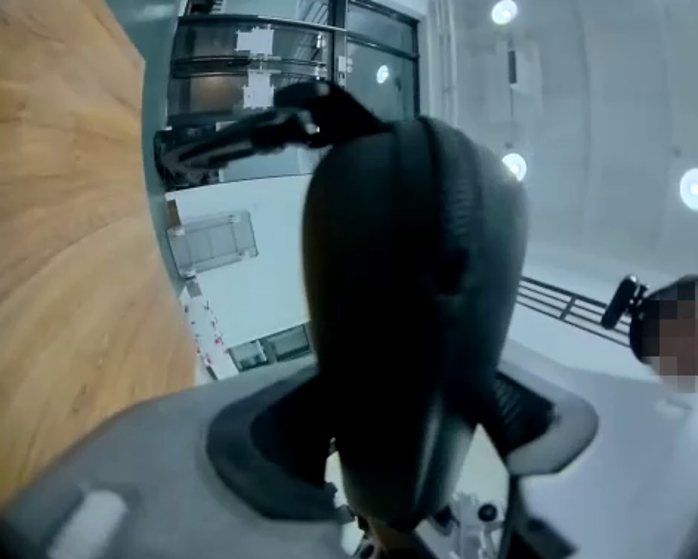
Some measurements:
Input: Quick one: the point at <500, 80> or the point at <561, 108>, which is farther out from the camera?
Output: The point at <500, 80> is the farther one.
Input: Measure the point at <561, 108> to the point at <256, 85>, straight line.
Output: It's about 457 centimetres.
Input: How much distance separates the camera from the point at <256, 85>?
Output: That's 241 centimetres.
Input: Camera-to-point at <309, 49> range?
Output: It's 239 centimetres away.
Input: Estimate the distance between the camera and the point at <537, 210>.
Output: Depth: 275 centimetres.
